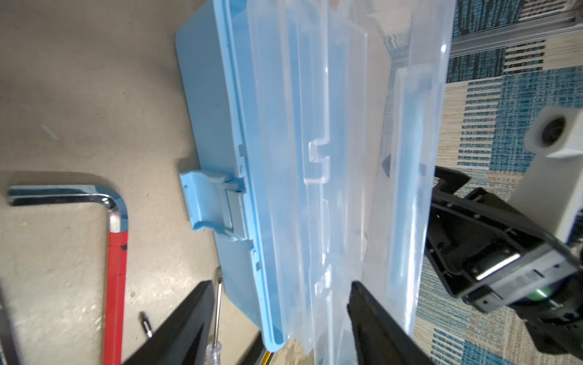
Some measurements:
Do you know how far the fingertips are from the latch at (x=214, y=202)? A rough figure will do. -> It measures 0.09 m.
